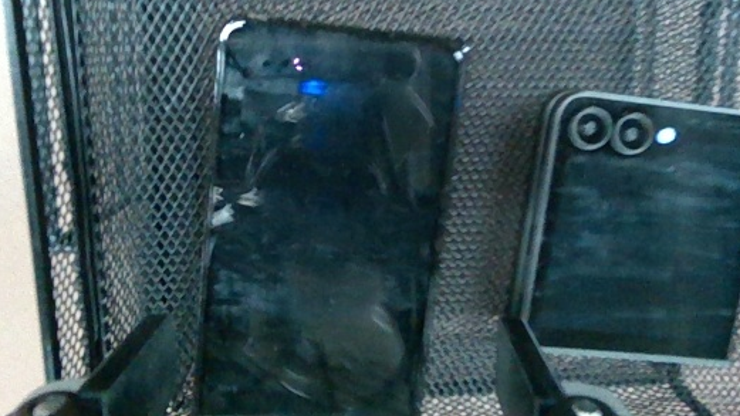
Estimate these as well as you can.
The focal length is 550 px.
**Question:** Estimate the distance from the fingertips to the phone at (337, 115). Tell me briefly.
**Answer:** Something like 2.5 inches.

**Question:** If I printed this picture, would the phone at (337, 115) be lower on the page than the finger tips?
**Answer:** No.

